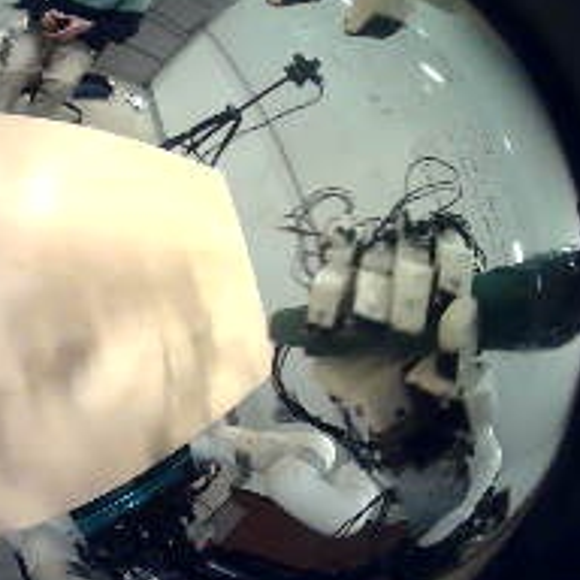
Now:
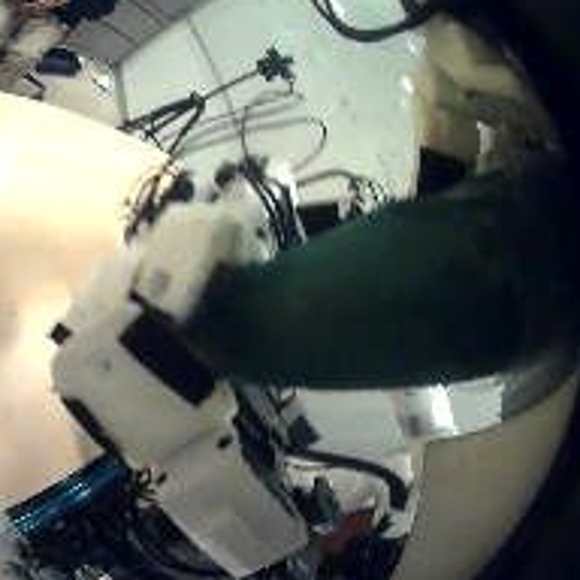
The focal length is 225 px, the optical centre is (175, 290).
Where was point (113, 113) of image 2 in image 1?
[151, 132]
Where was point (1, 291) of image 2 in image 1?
[79, 308]
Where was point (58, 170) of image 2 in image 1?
[120, 194]
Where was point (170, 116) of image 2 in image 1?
[209, 130]
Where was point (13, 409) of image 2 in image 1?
[89, 416]
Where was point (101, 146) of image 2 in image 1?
[154, 169]
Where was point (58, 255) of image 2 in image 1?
[127, 273]
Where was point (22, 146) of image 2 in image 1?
[84, 174]
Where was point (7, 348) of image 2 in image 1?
[85, 360]
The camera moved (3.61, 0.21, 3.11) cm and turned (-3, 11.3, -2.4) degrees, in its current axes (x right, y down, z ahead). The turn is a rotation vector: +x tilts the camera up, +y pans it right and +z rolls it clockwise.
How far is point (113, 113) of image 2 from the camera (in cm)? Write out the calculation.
In image 1: (151, 132)
Lens distortion: too large to triangulate
Depth ≈ 149.9 cm
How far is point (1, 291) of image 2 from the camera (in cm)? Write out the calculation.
In image 1: (79, 308)
Lens distortion: too large to triangulate
Depth ≈ 29.6 cm
